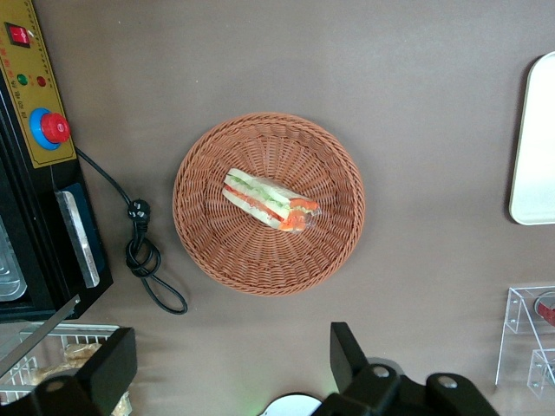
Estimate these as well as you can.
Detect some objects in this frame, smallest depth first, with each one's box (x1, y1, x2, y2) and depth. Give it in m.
wrapped sandwich: [222, 168, 320, 233], 0.442 m
black yellow electric oven: [0, 0, 112, 322], 0.476 m
white tray: [510, 52, 555, 225], 0.548 m
round wicker basket: [173, 113, 365, 296], 0.579 m
packaged bread: [29, 343, 132, 416], 0.642 m
clear acrylic stand: [495, 286, 555, 414], 0.650 m
white wire basket: [0, 323, 131, 416], 0.692 m

